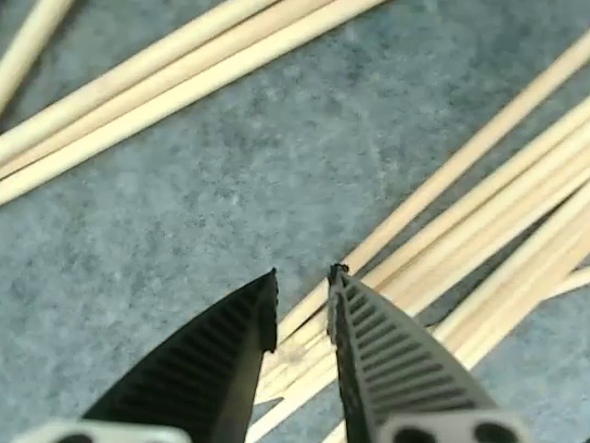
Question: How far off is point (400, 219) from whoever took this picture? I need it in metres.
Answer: 0.148 meters

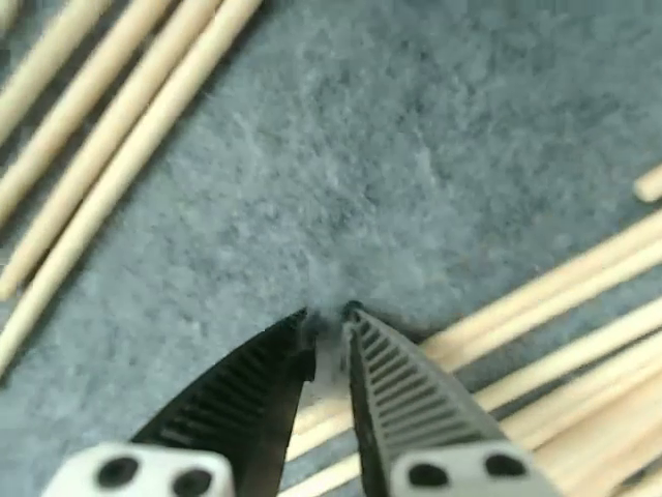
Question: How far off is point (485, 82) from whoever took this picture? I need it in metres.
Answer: 0.097 meters

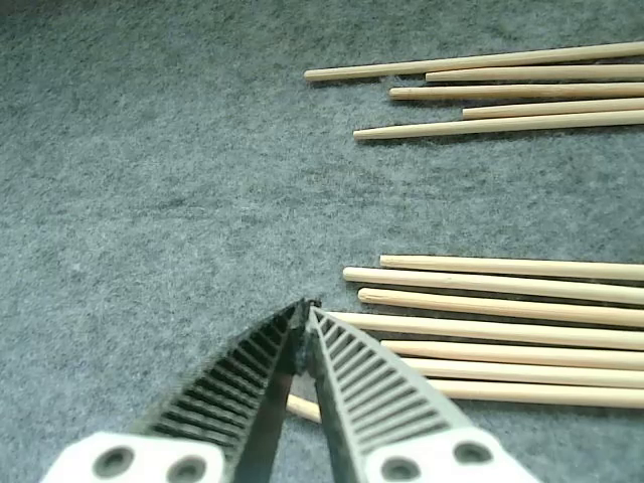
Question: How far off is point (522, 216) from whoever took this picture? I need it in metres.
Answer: 0.181 meters

